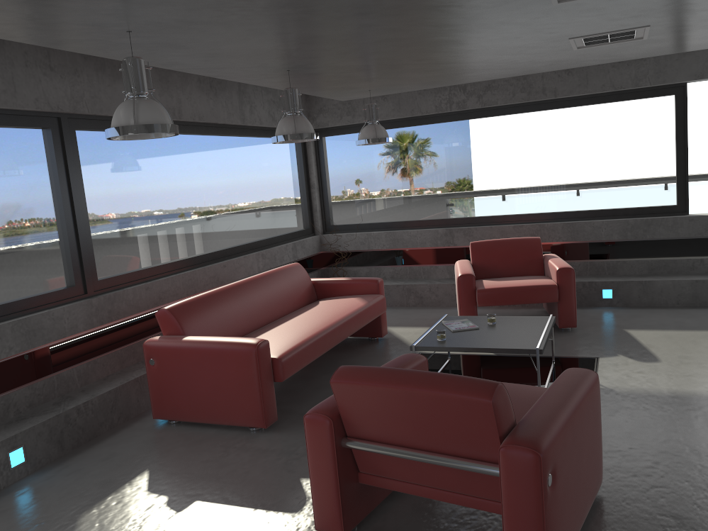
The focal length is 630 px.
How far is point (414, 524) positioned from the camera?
3.17 meters

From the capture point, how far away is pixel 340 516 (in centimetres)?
302

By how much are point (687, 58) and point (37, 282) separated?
6877 millimetres

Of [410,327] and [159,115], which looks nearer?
[159,115]

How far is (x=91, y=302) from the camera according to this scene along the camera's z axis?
5.11 metres

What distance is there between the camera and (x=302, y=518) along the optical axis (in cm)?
332

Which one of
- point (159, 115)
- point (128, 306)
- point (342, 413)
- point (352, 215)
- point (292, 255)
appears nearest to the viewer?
point (342, 413)

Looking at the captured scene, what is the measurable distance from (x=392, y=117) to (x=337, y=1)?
5.19 m

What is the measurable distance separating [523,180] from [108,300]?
17.0 ft

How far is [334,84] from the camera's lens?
604 cm

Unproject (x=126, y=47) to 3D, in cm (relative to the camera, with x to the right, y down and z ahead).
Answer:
(-136, -130, 377)

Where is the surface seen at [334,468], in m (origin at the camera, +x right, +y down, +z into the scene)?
(-0.09, 0.96, 2.99)

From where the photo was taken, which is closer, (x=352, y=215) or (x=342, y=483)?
(x=342, y=483)

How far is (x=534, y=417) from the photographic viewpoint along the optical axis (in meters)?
2.67

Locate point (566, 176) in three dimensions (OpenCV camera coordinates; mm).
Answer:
(2631, -1105, 7774)

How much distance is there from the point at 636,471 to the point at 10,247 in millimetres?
4437

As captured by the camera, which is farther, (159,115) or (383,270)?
(383,270)

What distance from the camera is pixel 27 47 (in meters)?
4.63

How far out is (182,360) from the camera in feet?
15.2

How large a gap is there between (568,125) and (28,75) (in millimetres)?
5864

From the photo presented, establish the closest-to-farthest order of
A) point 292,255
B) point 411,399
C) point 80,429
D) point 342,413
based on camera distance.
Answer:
point 411,399
point 342,413
point 80,429
point 292,255

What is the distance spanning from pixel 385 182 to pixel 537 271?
2.61 metres

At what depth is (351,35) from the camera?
13.1 feet
